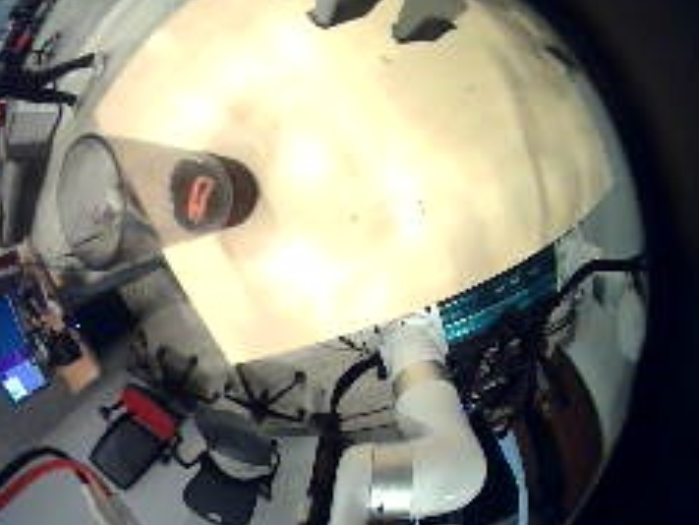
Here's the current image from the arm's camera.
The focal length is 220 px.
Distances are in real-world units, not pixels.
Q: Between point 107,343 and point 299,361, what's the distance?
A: 1720 millimetres
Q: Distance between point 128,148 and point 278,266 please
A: 293 millimetres
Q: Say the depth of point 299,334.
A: 404 millimetres
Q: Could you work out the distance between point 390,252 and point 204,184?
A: 281 millimetres
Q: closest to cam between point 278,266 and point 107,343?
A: point 278,266
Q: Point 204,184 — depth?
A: 189 millimetres
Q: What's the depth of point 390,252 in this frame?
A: 366 millimetres
